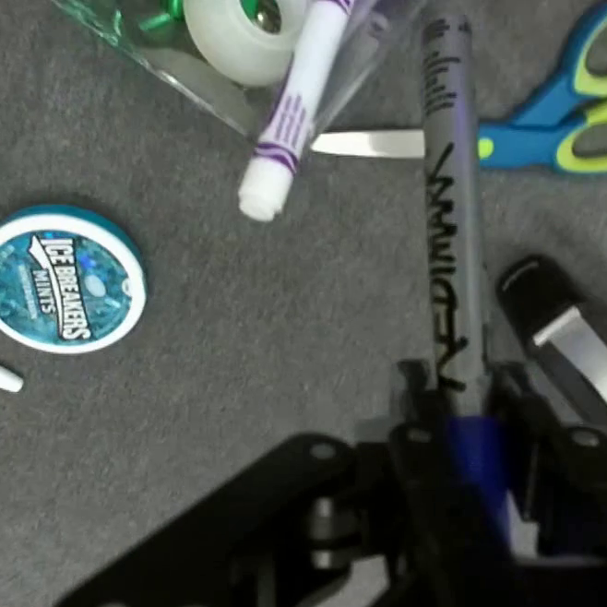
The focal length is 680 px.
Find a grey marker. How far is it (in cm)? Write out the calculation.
Pixel: (455, 213)
Edge pixels: (427, 217), (479, 214)
Apparent size = sqrt((479 - 427)^2 + (217 - 214)^2) = 52 px
Actual size: about 1.3 cm
Distance = focal length * actual size / apparent size = 680 * 1.3 / 52 = 17.0 cm
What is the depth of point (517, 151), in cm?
33.0
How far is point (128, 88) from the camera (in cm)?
29.5
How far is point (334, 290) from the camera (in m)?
0.374
